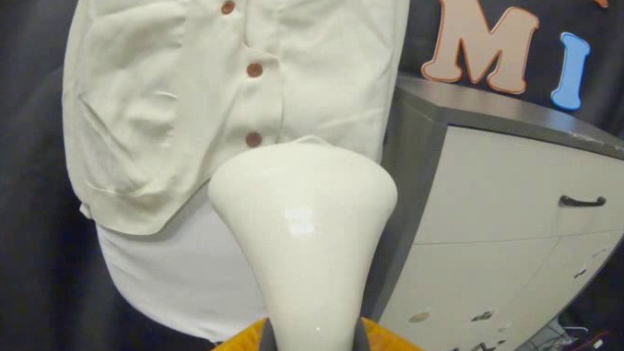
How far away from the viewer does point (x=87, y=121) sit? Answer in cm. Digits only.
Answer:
25.3
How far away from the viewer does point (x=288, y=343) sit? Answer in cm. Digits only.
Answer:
11.5
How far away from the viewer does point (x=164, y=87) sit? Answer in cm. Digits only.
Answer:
25.6
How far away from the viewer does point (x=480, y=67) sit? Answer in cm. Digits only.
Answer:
62.4
